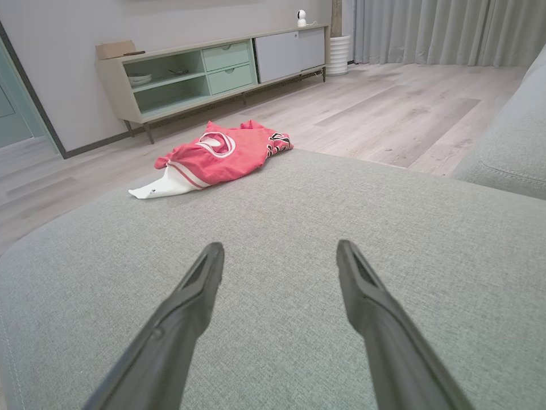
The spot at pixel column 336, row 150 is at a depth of 144.7 centimetres.
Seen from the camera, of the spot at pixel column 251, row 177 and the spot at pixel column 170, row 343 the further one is the spot at pixel column 251, row 177.
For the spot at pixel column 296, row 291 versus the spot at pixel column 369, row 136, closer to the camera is the spot at pixel column 296, row 291.
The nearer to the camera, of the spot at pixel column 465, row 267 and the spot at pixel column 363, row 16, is the spot at pixel column 465, row 267.
